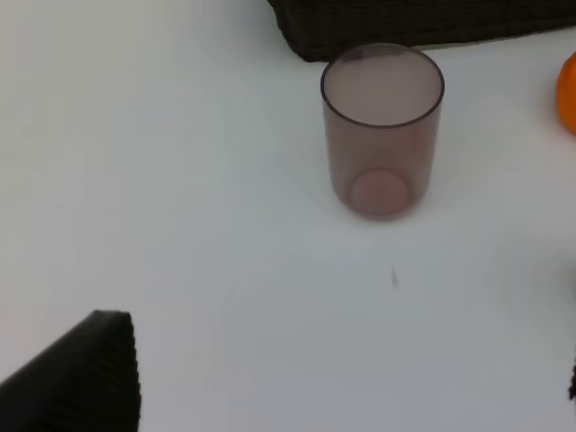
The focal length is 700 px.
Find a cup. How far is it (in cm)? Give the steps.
Position in the image: (382, 90)
Edges: (382, 44), (382, 217)
Apparent size = 217 - 44 = 173 px
True size ~ 10.9 cm
Distance from the camera = focal length * true size / apparent size = 700 * 10.9 / 173 = 44.1 cm
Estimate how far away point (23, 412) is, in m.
0.08
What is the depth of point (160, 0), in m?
0.61
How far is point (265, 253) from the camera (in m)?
0.44
